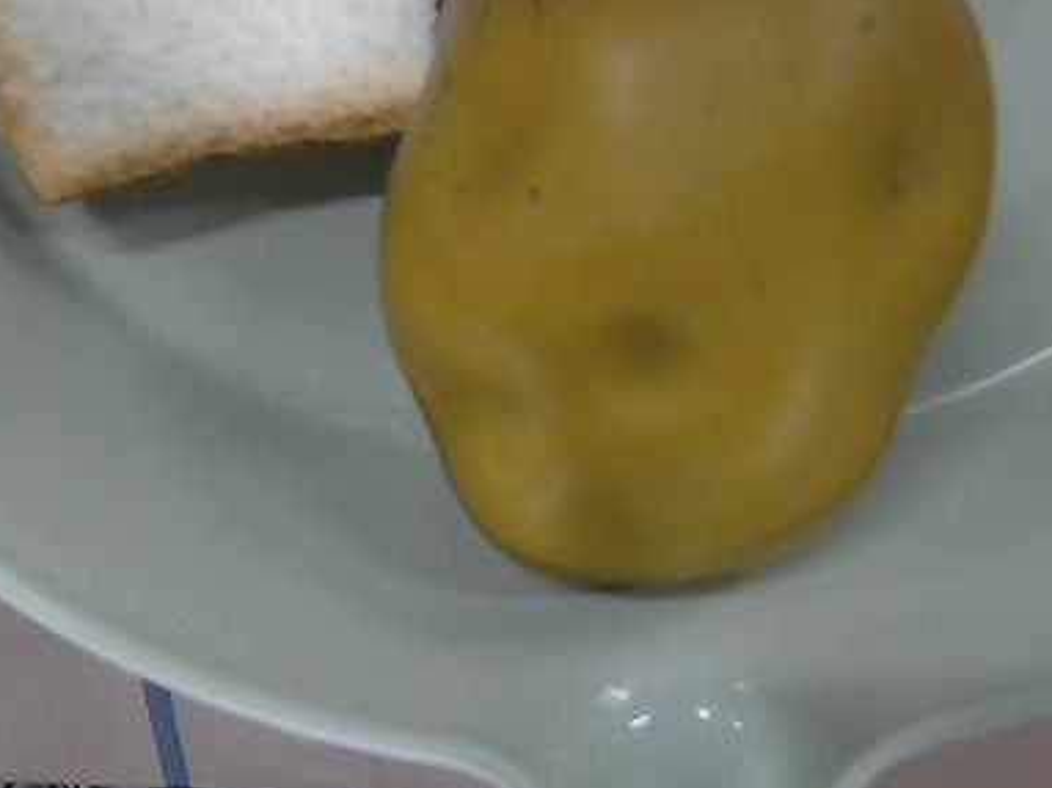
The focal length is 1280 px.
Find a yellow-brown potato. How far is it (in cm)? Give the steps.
Location: (684, 219)
Opposite edges: (386, 201), (987, 201)
Span in the image = 987 - 386 = 601 px
Real span: about 6.5 cm
Depth = focal length * real span / span in the image = 1280 * 6.5 / 601 = 13.8 cm
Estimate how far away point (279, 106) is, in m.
0.165
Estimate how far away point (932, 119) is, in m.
0.131
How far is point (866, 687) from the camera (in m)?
0.145
